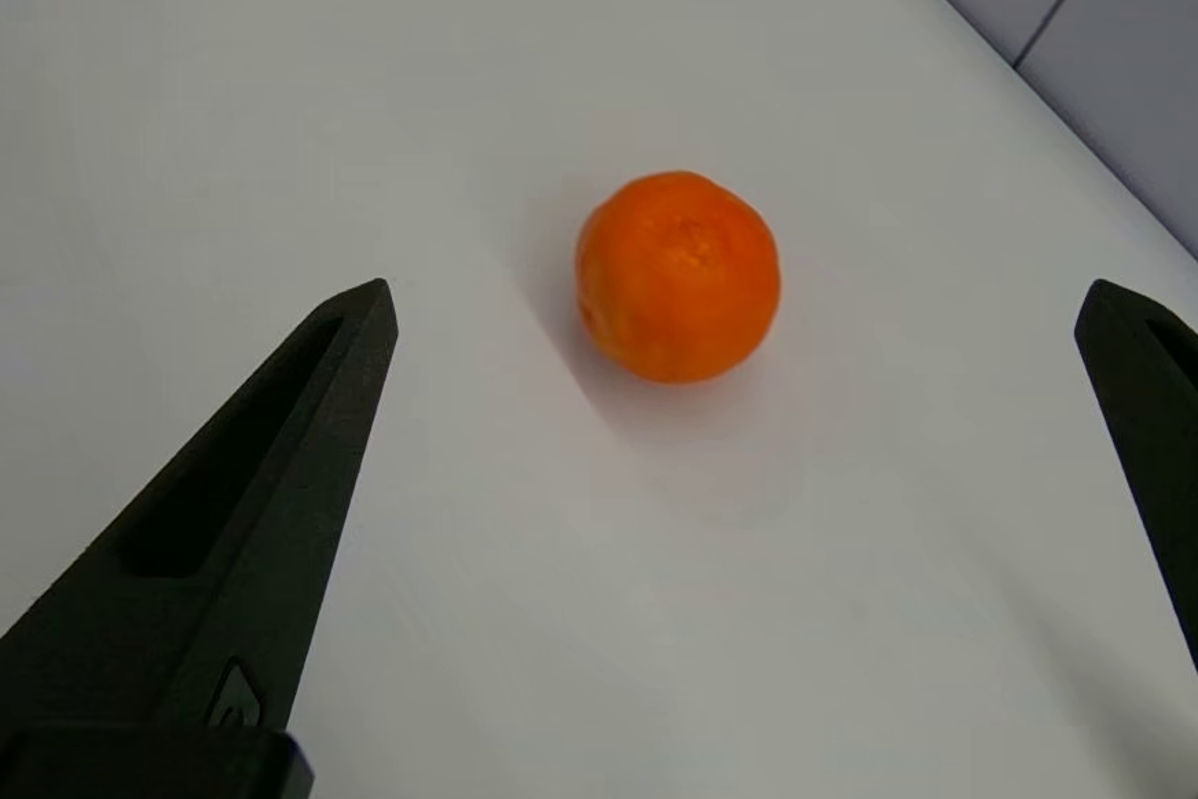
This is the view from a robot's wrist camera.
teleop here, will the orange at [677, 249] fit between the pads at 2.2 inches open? nope
